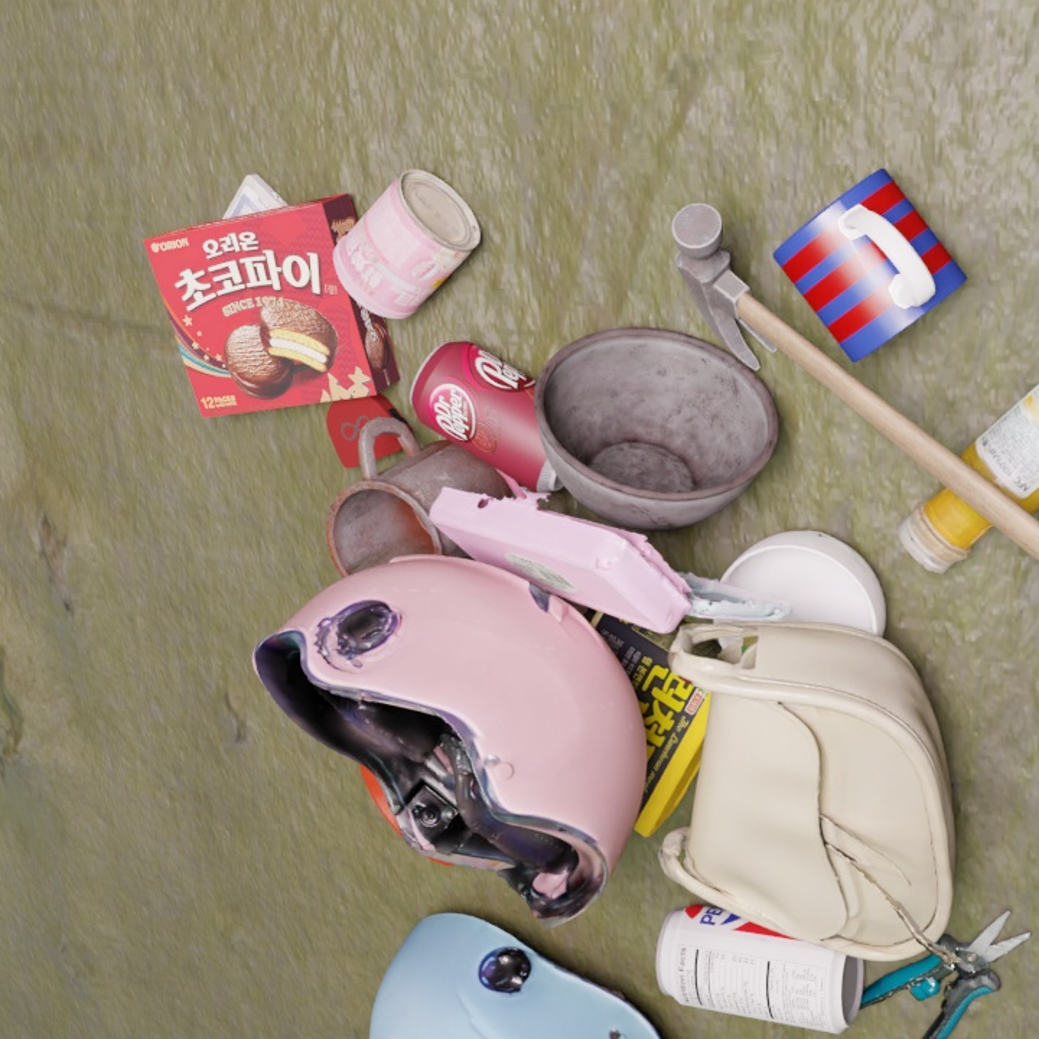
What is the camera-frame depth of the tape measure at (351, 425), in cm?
95.6
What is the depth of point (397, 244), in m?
0.829
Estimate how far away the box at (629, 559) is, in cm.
79.6
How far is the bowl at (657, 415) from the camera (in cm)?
80.2
